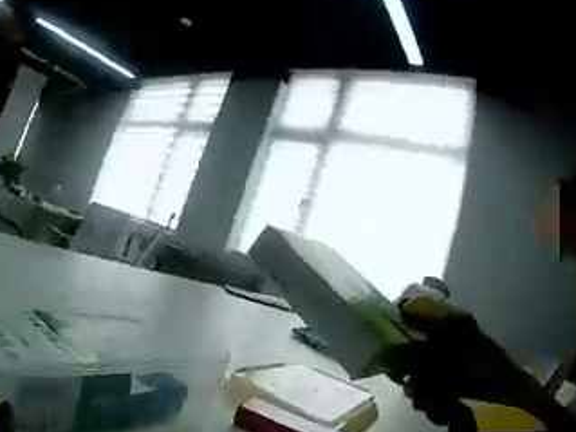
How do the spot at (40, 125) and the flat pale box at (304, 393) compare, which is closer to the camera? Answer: flat pale box at (304, 393)
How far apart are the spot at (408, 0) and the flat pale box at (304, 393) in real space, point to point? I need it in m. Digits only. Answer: 2.726
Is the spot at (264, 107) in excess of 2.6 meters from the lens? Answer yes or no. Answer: Yes.
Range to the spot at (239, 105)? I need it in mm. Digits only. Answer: 3772
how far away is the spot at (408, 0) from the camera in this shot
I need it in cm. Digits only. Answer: 235.3
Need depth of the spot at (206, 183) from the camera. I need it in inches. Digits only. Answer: 144.6
